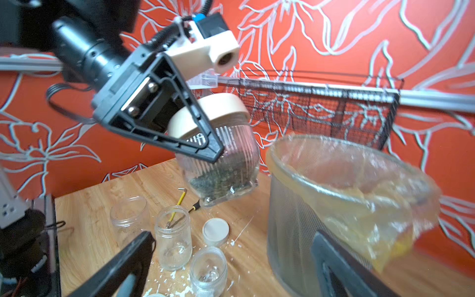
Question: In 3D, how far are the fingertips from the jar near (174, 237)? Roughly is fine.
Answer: 34 centimeters from the fingertips.

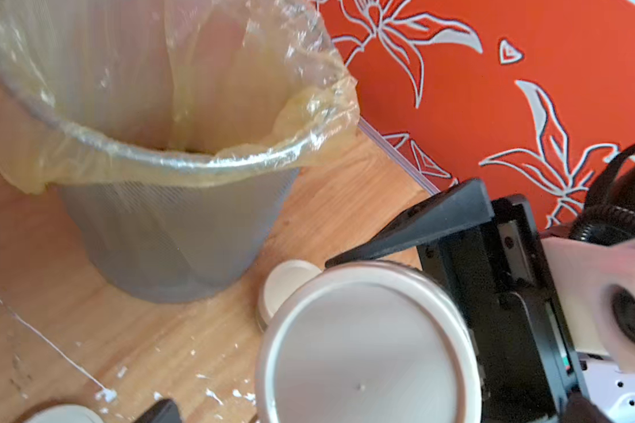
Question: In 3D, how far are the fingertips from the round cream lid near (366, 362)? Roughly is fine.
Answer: 3 centimeters from the fingertips.

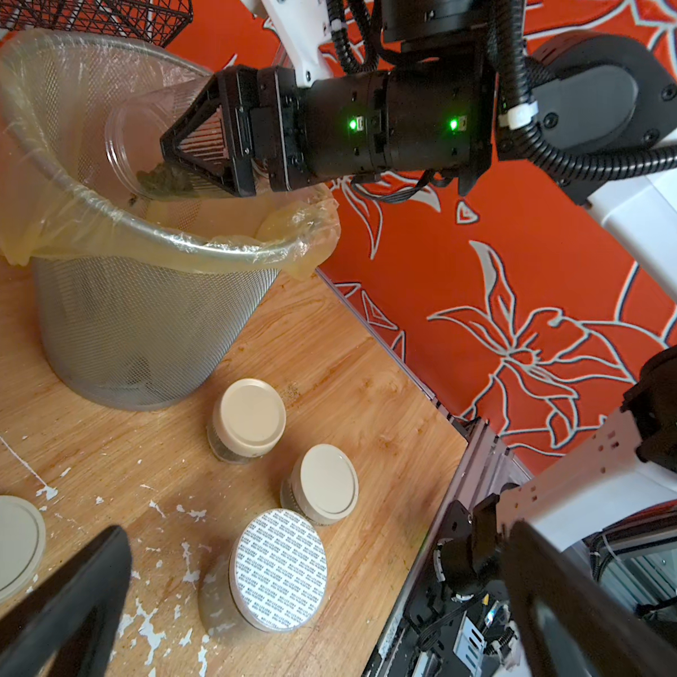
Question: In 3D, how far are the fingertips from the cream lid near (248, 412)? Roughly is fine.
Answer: 35 centimeters from the fingertips.

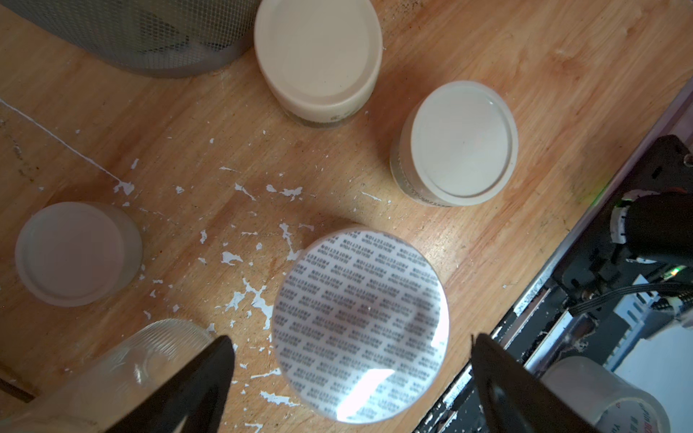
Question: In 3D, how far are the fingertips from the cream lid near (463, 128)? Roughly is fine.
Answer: 14 centimeters from the fingertips.

